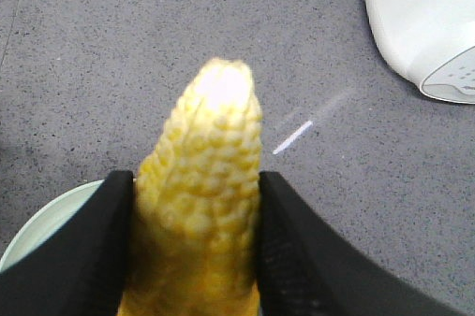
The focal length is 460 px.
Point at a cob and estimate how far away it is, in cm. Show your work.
Location: (195, 212)
Edge pixels: (135, 192), (258, 195)
Size in pixels = √((258 − 135)² + (195 − 192)²) = 123 px
Physical size ≈ 2.9 cm
Depth = focal length × physical size / size in pixels = 460 × 2.9 / 123 = 10.8 cm
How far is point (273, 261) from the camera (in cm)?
9.9
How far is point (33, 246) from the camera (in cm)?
37.5
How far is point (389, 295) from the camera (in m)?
0.067
